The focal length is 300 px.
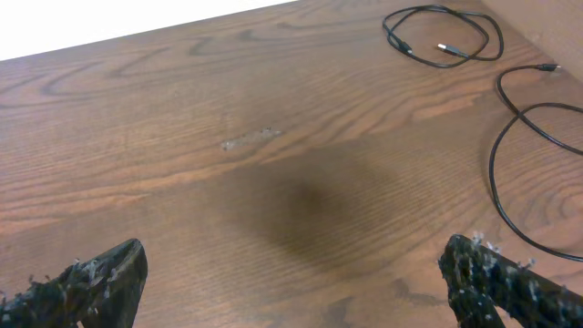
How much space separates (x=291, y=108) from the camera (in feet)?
1.421

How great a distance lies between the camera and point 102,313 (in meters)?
0.079

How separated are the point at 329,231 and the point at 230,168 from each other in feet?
0.488

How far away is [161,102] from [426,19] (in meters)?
0.489

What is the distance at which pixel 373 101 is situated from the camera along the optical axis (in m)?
0.436

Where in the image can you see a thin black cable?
(444, 34)

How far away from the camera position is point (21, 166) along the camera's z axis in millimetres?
393

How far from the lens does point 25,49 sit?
50.8 cm

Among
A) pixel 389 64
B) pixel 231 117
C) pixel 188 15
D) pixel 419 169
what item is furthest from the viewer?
pixel 188 15

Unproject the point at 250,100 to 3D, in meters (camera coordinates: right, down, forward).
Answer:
(-0.058, -0.093, 0.444)

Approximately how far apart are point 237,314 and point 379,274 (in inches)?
5.93

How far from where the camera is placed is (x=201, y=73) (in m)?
0.480

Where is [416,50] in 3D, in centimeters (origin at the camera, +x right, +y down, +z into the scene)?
(21.6, -18.8, 49.5)

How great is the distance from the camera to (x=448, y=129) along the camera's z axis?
15.90 inches

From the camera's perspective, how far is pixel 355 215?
34.3 centimetres

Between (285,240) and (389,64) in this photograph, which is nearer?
(285,240)

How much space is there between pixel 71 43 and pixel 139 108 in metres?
0.226

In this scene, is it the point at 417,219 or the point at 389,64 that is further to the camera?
the point at 389,64
